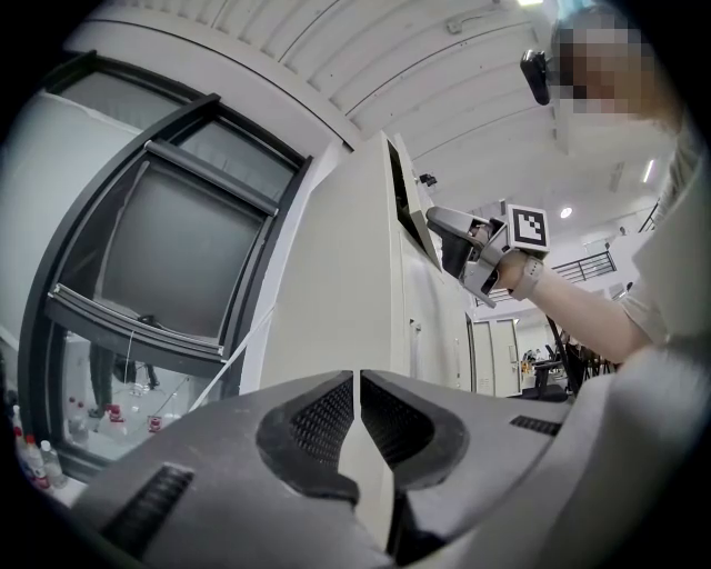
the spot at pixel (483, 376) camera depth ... 69.7 cm.
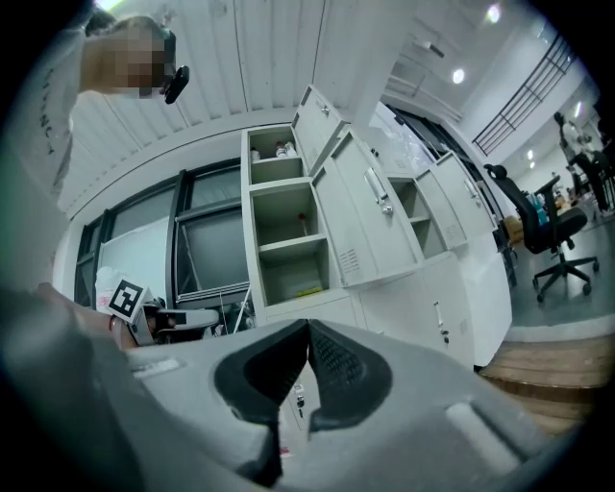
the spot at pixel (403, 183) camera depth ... 70.4 cm.
